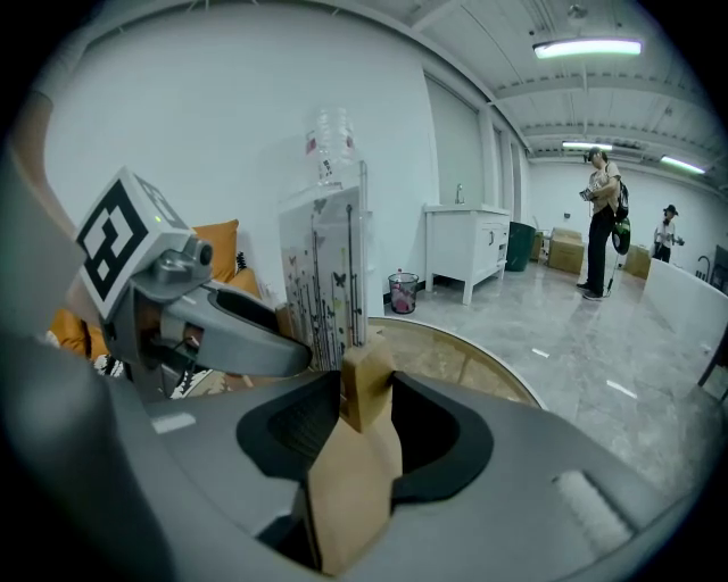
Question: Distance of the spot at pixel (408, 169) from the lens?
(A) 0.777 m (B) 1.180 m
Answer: (B) 1.180 m

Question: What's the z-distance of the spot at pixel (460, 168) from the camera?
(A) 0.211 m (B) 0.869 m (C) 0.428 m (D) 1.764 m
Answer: (D) 1.764 m

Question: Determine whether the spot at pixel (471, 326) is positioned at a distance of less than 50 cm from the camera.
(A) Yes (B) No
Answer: (B) No

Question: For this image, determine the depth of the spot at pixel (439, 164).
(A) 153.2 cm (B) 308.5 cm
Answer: (A) 153.2 cm

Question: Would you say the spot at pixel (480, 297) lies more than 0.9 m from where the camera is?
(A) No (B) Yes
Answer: (B) Yes

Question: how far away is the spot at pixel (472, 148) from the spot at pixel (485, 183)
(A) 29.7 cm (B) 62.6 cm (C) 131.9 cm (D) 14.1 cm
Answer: (B) 62.6 cm

